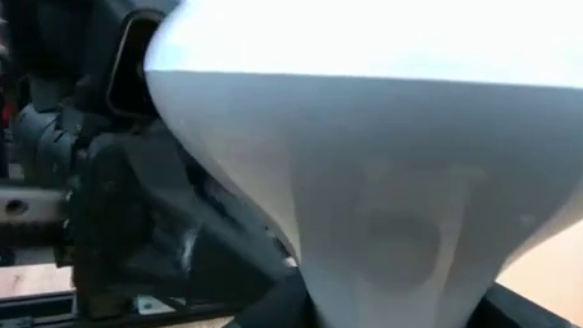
**Question:** How far is the lightbulb located at (x=428, y=115) from where the picture was taken in cm? Roughly is fine.
**Answer:** 5

**Question:** Does the hand have to go higher or lower in its camera image to point at the lightbulb located at (x=428, y=115)?
**Answer:** up

